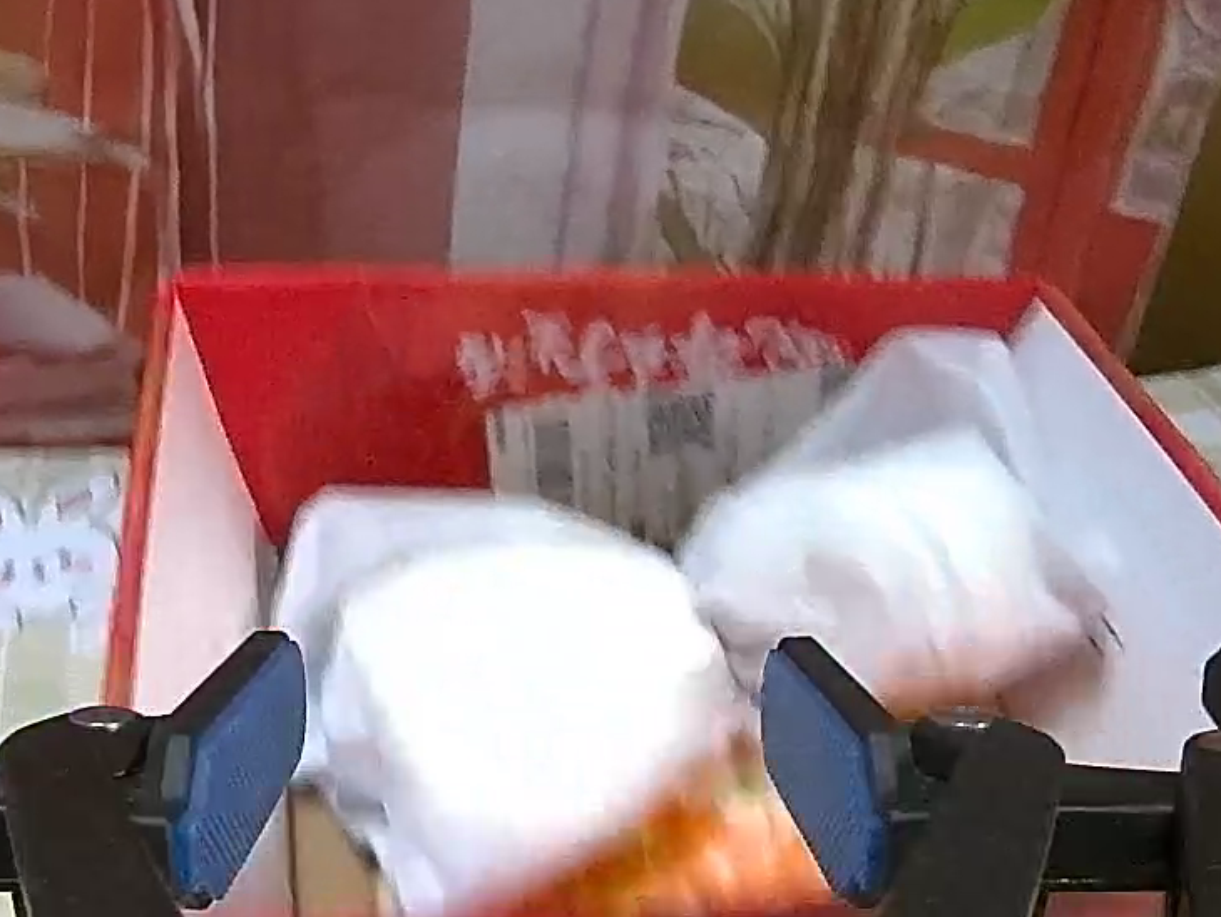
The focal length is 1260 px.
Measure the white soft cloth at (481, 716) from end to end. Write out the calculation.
True size ≈ 11.8 cm
Endpoints: (332, 805), (687, 594)
Size in pixels = √((687 − 332)² + (805 − 594)²) = 413 px
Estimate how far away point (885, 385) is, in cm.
41.1
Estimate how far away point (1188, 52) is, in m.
0.560
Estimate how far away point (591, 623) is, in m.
0.322
